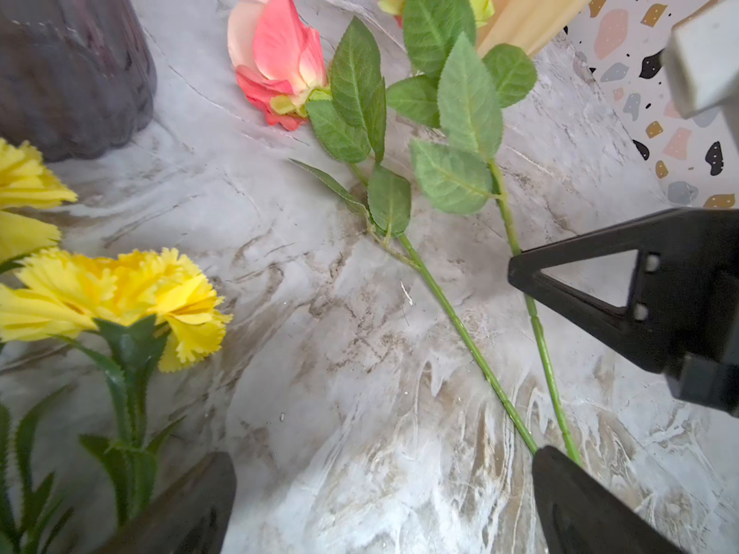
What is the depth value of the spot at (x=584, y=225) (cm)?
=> roughly 33 cm
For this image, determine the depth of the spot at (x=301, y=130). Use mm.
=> roughly 239 mm
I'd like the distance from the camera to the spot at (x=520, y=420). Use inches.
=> roughly 8 in
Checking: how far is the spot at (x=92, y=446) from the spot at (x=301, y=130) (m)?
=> roughly 0.21 m
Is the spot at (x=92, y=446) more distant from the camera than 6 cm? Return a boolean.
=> true
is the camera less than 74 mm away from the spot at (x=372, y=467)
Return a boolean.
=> false
